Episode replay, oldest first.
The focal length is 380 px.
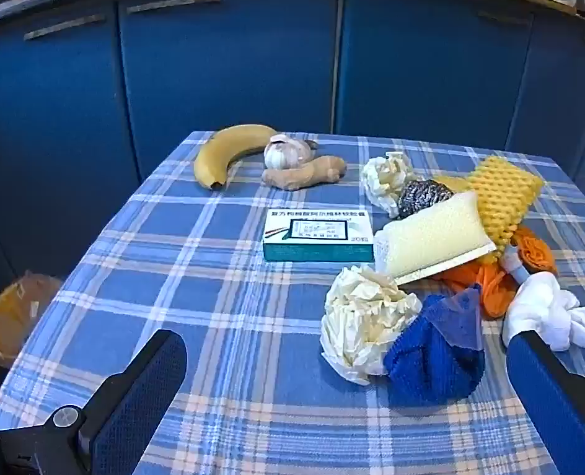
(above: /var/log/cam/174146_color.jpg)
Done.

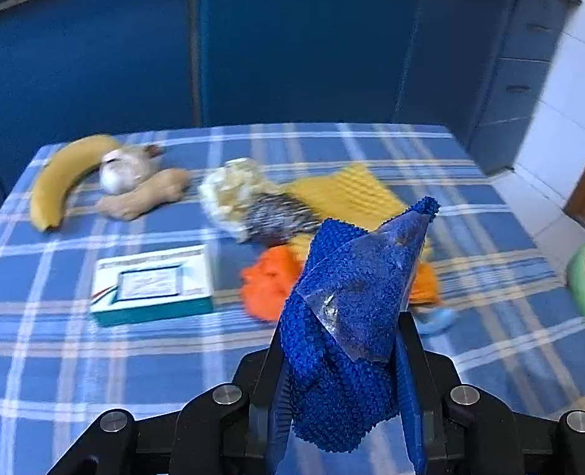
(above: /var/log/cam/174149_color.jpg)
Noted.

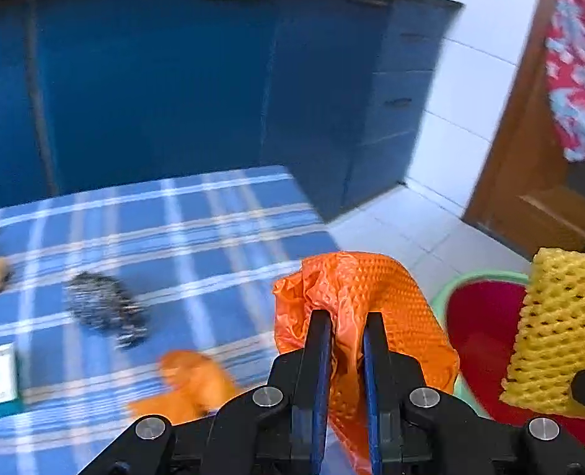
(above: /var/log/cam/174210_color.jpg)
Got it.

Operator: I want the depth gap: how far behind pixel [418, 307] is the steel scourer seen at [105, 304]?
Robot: 4.5 in
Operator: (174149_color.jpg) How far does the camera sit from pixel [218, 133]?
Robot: 17.3 in
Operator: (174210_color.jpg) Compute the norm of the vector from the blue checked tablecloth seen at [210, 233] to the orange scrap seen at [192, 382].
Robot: 6.8 in
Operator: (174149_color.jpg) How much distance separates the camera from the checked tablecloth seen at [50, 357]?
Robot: 8.9 in
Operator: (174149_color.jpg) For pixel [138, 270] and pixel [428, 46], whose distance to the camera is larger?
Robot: pixel [428, 46]
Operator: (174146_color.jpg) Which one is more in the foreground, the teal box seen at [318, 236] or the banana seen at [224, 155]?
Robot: the teal box
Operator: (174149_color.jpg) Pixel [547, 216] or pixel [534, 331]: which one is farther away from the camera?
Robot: pixel [547, 216]
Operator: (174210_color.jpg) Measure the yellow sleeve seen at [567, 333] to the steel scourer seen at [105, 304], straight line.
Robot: 11.4 in
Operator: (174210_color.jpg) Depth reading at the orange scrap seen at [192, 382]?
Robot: 9.0 in
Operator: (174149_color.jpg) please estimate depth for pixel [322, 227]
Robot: 4.9 in
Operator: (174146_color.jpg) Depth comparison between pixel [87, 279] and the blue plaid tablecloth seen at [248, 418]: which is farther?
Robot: pixel [87, 279]
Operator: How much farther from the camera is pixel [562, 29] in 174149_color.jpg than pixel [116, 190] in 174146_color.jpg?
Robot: 10.6 in
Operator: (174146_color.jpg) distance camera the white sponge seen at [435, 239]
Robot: 10.3 in
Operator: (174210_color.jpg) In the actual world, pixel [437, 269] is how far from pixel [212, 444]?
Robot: 48.5 in
